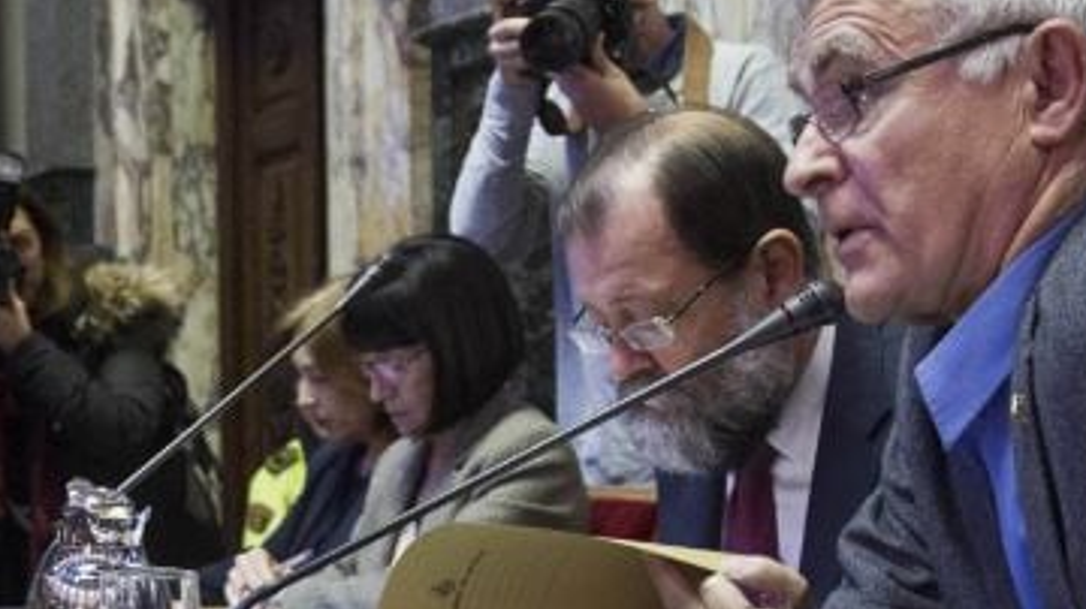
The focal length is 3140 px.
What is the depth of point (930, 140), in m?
1.738
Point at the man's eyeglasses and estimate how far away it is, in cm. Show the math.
Location: (873, 82)
Edges: (791, 131), (1039, 25)
Size in pixels = √((1039 - 791)² + (131 - 25)²) = 270 px
Real size ≈ 15.2 cm
Distance = focal length × real size / size in pixels = 3140 × 15.2 / 270 = 176.8 cm
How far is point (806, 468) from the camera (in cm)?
213.6
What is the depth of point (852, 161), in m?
1.772
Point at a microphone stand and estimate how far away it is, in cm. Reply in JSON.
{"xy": [749, 339], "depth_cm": 170.6}
